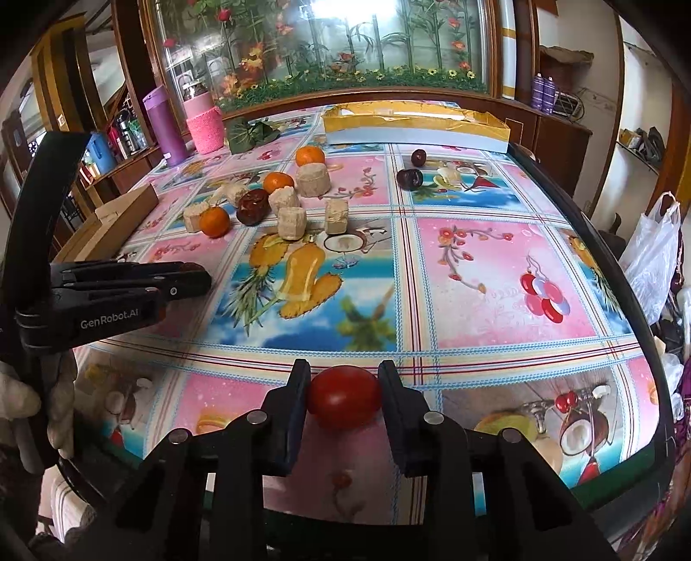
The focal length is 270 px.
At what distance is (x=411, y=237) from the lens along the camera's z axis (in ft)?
0.651

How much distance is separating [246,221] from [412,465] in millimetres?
233

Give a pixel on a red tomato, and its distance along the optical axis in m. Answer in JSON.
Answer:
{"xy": [344, 403], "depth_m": 0.099}

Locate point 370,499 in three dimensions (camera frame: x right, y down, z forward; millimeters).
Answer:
(13, 89, 92)

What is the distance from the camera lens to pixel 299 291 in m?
0.176

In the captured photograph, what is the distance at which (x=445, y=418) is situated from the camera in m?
0.075

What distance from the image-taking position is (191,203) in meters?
0.310

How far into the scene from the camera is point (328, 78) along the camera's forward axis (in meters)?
1.013

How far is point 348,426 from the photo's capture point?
102 millimetres

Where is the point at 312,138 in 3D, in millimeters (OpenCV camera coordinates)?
(-51, -282, 406)

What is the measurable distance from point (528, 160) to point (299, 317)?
0.380 meters

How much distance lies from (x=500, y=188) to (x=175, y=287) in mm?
323

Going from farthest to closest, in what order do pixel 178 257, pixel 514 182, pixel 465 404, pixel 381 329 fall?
pixel 514 182
pixel 178 257
pixel 381 329
pixel 465 404

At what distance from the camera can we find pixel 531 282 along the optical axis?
0.155 metres

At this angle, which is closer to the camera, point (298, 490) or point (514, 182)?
point (298, 490)

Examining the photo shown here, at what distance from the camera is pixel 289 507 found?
9.3cm

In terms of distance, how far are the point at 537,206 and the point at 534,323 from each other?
0.164 m

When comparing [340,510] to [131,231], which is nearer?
[340,510]
